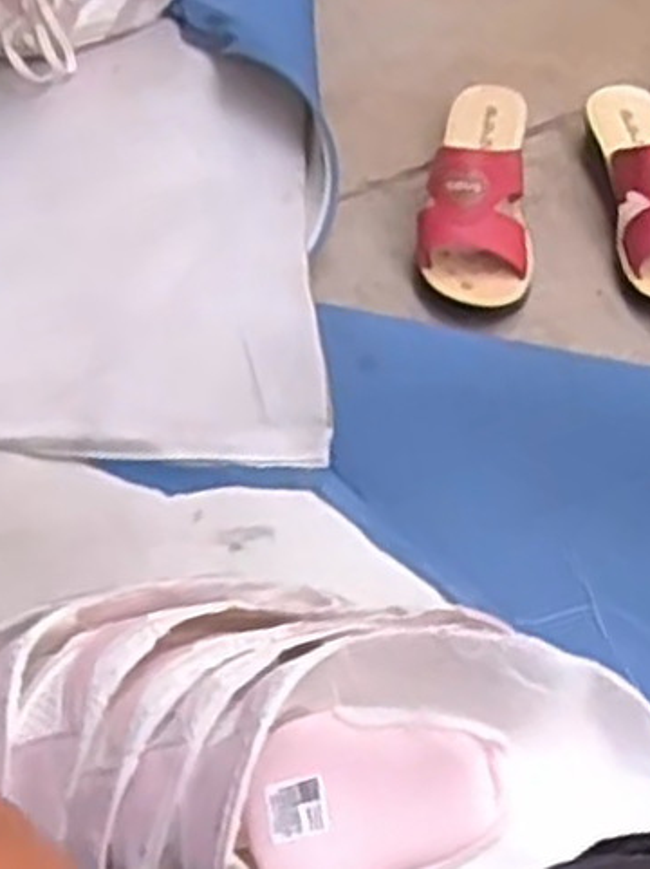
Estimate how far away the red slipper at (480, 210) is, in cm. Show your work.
Edges: (473, 85), (473, 308)
Real size across the view ≈ 17.6 cm
Apparent size = 308 − 85 = 223 px
Focal length ≈ 1310 px
Depth = focal length × real size / apparent size = 1310 × 17.6 / 223 = 103.4 cm
